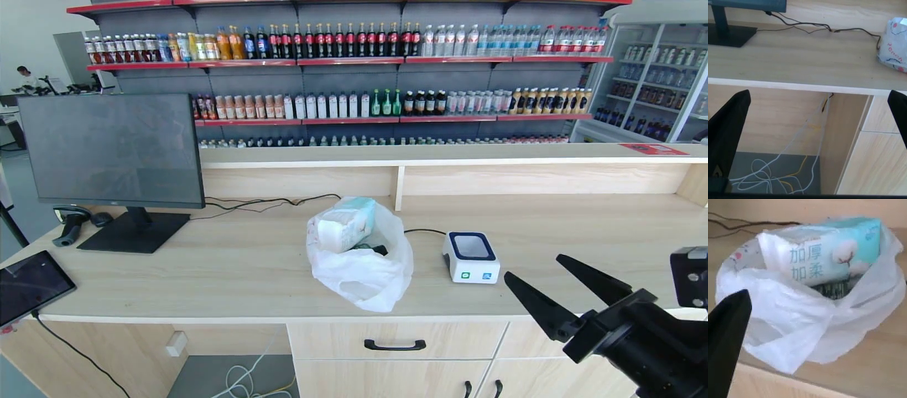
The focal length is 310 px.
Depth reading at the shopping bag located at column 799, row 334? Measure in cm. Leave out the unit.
35.2

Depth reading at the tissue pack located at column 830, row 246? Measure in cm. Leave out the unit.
48.9

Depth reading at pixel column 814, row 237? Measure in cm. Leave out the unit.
47.5

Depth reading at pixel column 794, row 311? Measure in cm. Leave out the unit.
35.2

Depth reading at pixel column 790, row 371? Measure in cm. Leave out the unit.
35.3

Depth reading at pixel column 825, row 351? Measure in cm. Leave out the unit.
34.8

